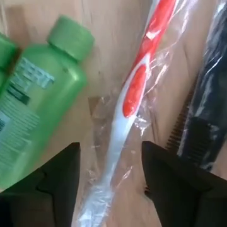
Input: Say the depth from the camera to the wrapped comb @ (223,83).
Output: about 4.5in
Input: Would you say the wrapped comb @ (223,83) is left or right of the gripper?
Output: right
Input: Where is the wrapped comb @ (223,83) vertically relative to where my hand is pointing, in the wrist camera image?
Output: 1.3in up
